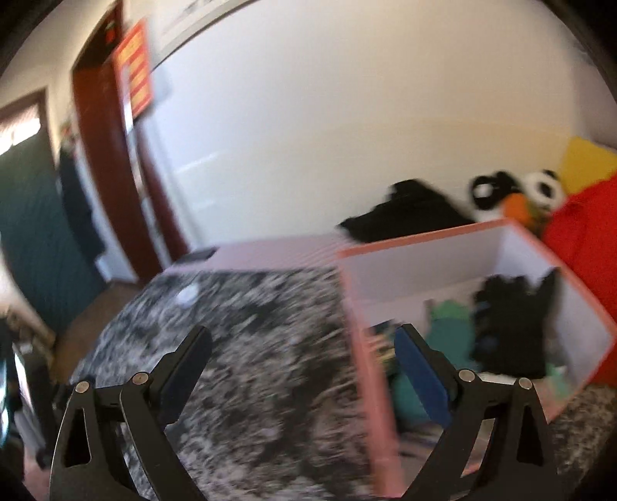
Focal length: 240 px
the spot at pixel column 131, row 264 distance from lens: 152.8 cm
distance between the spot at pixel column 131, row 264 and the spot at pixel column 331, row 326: 181.5 cm
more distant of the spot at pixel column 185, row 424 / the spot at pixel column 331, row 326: the spot at pixel column 331, row 326
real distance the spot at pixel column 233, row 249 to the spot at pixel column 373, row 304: 52.7 cm
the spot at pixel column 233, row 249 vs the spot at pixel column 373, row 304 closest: the spot at pixel column 373, row 304
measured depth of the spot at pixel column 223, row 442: 24.8 cm
